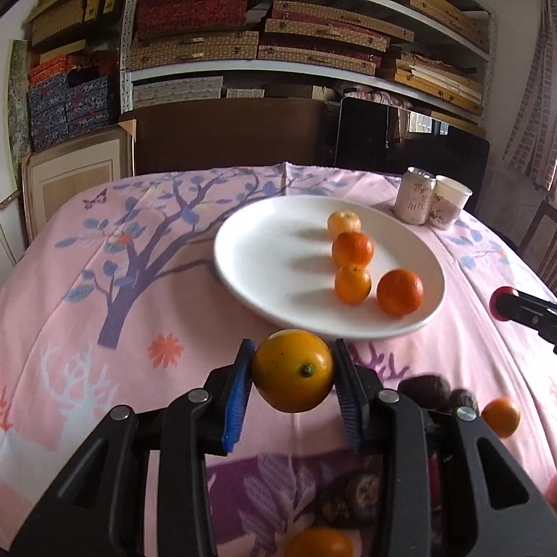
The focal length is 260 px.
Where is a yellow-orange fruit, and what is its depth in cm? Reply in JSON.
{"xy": [292, 369], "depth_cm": 9.6}
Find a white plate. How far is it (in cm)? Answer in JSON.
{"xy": [253, 266], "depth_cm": 28.0}
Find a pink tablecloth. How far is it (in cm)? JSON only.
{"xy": [82, 343], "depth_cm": 18.3}
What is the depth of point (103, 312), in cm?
21.5
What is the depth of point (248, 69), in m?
0.802
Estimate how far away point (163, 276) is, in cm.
26.3
